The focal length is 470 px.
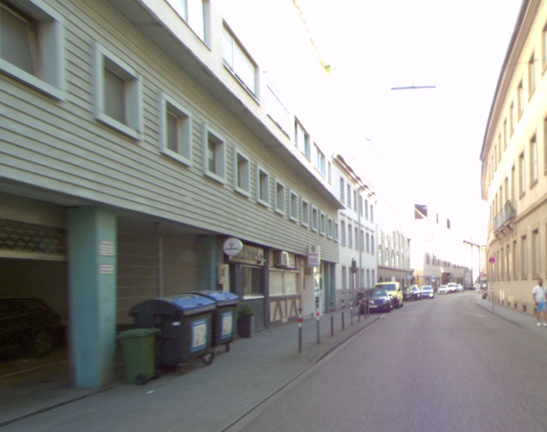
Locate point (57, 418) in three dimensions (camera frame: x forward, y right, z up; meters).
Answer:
(7.54, -2.85, -2.87)

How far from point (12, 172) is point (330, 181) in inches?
925

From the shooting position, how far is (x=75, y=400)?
872 cm

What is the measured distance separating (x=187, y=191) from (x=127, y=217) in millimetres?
2344

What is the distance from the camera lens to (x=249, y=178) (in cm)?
1555

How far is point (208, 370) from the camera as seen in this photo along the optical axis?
10.1m

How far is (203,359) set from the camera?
394 inches

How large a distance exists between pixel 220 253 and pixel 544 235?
1245 centimetres

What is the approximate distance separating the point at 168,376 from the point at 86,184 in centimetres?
370

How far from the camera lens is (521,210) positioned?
22107 millimetres

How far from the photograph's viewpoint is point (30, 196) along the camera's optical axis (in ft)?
25.0

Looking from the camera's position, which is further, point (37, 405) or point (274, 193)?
point (274, 193)

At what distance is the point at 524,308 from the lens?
70.0 ft

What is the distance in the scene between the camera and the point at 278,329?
1816 centimetres

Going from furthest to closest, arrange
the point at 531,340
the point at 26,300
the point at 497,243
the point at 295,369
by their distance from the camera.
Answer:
the point at 497,243
the point at 26,300
the point at 531,340
the point at 295,369

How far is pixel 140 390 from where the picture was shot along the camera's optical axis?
344 inches

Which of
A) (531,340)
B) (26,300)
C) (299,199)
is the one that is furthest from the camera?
(299,199)

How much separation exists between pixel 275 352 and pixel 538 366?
647 centimetres

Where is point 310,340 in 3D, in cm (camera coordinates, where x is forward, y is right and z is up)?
(1424, 111, -371)

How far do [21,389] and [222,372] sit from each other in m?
3.38

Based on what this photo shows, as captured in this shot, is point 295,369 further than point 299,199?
No

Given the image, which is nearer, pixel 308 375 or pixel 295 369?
pixel 308 375

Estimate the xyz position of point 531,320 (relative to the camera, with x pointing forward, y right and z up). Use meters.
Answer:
(16.74, 10.19, -4.02)
